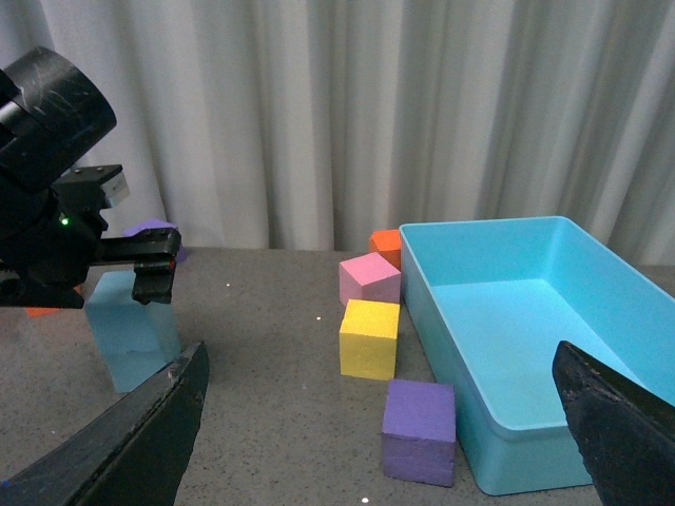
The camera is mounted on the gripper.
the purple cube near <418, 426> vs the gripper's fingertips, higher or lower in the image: Lower
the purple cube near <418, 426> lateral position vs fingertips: Right by 56 mm
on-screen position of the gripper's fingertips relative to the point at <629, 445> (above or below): Above
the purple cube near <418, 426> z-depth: 335 mm
